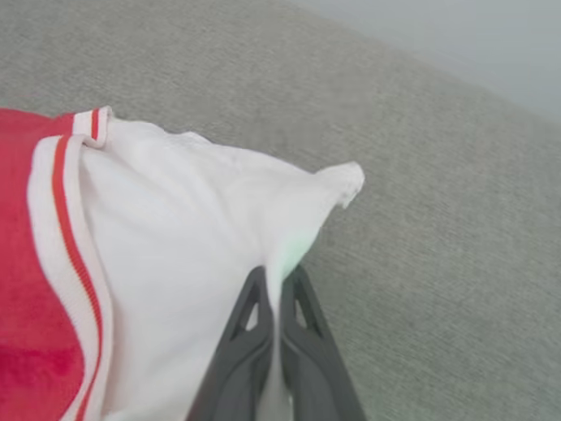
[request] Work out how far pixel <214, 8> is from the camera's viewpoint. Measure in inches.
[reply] That's 10.1 in.
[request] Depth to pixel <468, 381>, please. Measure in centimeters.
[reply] About 18.3 cm.
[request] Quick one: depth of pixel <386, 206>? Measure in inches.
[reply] 8.3 in from the camera.
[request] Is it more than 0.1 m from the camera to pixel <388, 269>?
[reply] Yep.
